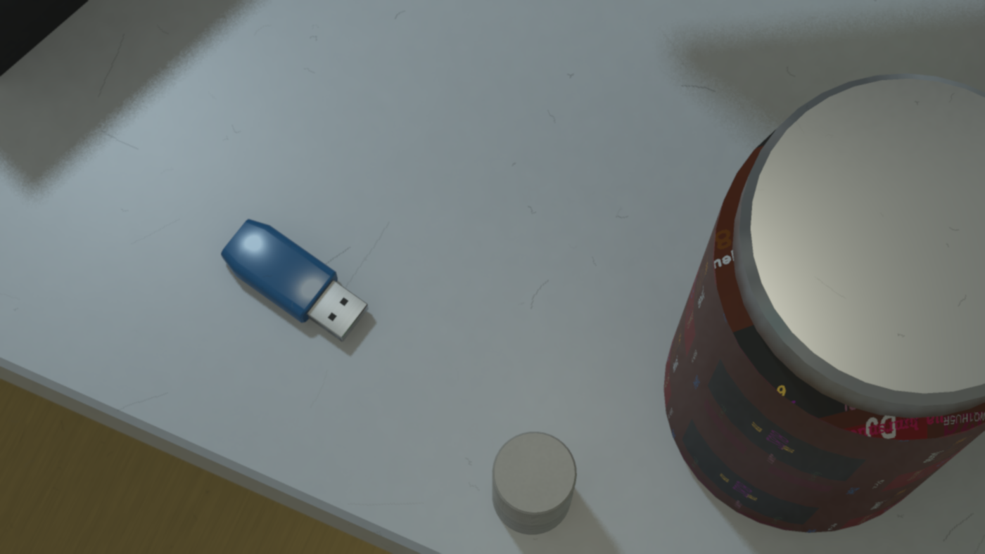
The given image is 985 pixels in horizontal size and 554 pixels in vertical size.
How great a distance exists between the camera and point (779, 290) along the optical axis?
37.2cm

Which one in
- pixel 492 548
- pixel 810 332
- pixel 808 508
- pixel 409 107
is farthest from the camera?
pixel 409 107

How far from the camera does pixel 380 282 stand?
52.2 cm

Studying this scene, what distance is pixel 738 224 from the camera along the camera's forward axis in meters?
0.381

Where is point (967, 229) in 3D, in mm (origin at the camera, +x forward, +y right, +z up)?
(376, 94, 9)

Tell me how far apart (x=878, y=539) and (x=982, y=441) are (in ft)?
0.130

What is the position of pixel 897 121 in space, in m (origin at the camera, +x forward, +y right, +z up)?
(0.383, 0.082, 0.032)

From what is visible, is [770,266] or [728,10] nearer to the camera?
[770,266]

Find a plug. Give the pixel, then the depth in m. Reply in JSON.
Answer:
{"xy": [293, 278], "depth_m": 0.513}

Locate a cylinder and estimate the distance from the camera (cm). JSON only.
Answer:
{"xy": [533, 482], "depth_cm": 47.3}

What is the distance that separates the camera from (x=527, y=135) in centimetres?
53.5

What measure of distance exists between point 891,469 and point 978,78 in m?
0.168

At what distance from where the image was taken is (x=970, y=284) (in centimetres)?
37.3

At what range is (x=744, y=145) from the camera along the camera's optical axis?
1.752 feet

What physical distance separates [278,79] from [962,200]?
22.8 cm

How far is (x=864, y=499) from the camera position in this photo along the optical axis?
45.1 centimetres

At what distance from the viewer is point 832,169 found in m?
0.380

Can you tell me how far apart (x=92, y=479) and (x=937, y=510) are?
96.4 cm

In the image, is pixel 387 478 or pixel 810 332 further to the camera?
pixel 387 478
